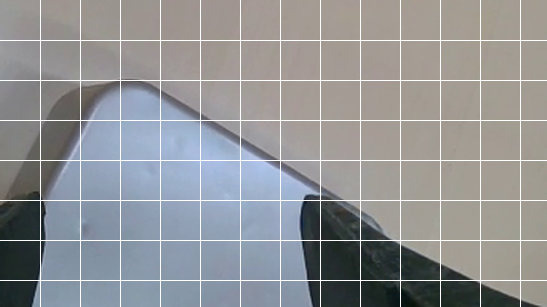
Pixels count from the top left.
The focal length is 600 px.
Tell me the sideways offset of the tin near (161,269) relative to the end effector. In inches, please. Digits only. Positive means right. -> -0.3
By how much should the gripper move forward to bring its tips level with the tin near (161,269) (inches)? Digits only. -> 1.5
